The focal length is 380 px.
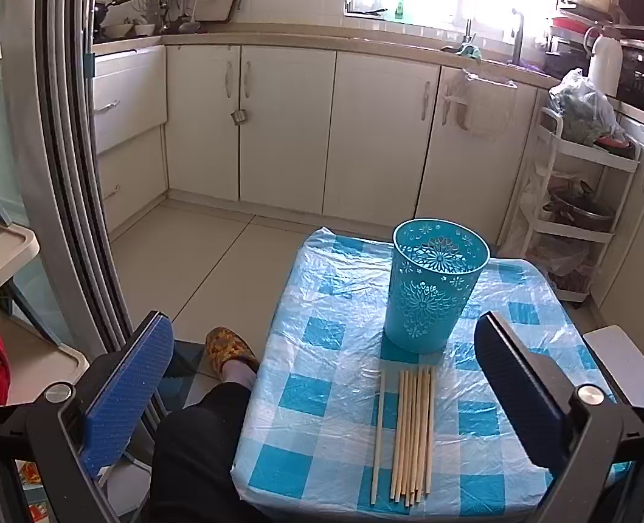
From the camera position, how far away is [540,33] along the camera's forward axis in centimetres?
137.4

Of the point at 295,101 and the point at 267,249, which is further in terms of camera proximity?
the point at 267,249

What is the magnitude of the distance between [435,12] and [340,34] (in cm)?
49.4

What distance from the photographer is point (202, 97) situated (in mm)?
1346

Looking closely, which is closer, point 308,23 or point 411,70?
point 411,70

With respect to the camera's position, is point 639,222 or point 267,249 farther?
point 267,249

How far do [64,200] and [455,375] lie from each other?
0.54 m

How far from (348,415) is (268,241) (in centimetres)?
111.9

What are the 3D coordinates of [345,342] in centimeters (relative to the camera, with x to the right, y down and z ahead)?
(3.4, 11.7, 53.0)

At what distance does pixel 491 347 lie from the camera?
10.1 cm

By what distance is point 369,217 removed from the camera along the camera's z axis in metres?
1.51

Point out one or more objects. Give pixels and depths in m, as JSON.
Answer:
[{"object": "blue-and-white checked cover", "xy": [324, 398], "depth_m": 0.446}, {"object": "teal perforated cup", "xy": [435, 285], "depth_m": 0.433}]

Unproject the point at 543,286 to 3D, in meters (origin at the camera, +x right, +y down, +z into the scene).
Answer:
(0.435, 0.062, 0.646)

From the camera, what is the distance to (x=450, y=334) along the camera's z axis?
55.3 centimetres

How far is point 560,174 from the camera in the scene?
1.14m

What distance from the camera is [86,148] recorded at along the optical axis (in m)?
0.35

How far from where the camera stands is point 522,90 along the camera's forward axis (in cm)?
107.4

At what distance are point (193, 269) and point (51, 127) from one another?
1038 mm
